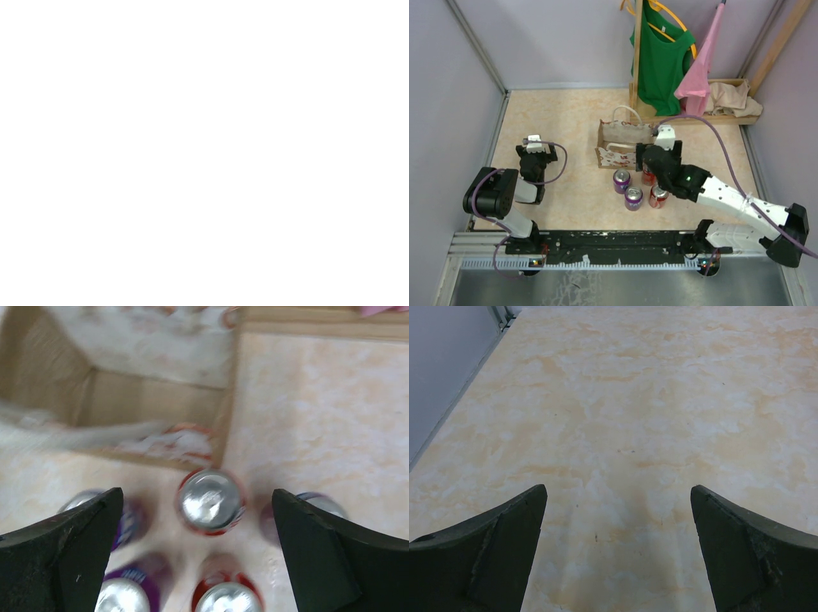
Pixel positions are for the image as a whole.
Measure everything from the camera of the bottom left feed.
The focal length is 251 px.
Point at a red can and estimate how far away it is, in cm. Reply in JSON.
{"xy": [210, 500], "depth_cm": 21.9}
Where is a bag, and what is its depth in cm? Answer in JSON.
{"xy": [128, 395], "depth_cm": 36.5}
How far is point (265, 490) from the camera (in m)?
0.334
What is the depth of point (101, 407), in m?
0.363
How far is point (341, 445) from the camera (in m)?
0.343
